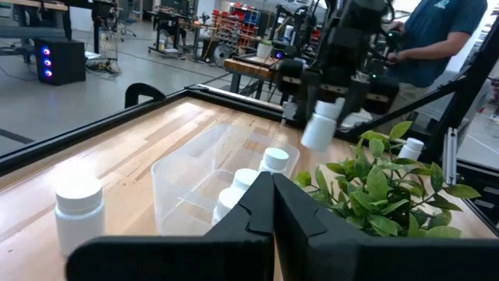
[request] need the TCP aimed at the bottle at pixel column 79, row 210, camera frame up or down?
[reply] The answer is down.
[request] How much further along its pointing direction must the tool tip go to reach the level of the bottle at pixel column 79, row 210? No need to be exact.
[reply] About 0.09 m, forward only.
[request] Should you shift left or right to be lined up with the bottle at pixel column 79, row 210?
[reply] Looks like left.
